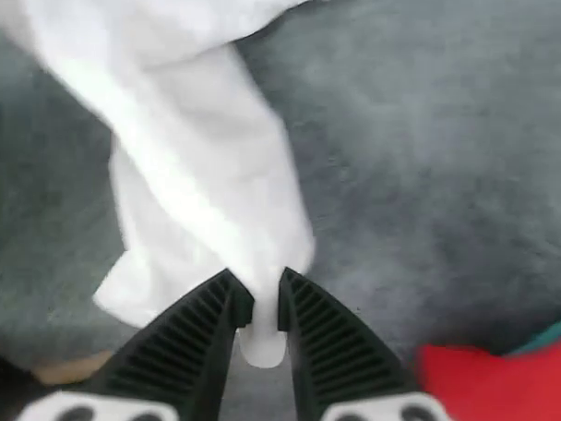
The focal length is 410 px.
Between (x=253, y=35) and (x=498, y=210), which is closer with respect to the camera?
(x=253, y=35)

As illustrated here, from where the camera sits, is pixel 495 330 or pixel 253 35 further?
pixel 495 330

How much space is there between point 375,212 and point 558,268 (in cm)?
13.5

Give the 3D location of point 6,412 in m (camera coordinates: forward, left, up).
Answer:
(0.271, 0.176, -0.129)

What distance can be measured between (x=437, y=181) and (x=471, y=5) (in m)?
0.101

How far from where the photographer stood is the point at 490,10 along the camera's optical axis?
23.2cm

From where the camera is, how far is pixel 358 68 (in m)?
0.236

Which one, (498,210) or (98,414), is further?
(498,210)

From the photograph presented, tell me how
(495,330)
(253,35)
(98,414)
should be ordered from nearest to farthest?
(98,414)
(253,35)
(495,330)

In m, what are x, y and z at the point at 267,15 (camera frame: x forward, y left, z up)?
(0.222, 0.007, 0.104)

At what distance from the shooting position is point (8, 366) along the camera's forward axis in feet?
0.867

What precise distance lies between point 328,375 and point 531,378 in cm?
22.3

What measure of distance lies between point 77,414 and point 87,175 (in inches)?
7.57

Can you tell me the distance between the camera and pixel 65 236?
0.249 meters

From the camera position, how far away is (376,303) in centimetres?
27.4

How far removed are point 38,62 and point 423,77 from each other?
0.213m

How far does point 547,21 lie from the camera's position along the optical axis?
0.772 ft

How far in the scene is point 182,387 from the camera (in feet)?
0.281

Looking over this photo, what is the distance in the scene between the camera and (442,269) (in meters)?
0.271

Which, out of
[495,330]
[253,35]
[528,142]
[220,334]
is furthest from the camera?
[495,330]

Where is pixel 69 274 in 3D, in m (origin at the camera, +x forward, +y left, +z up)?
(0.255, 0.127, -0.039)

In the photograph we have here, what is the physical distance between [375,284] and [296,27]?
16.4 cm

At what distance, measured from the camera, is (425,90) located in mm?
242
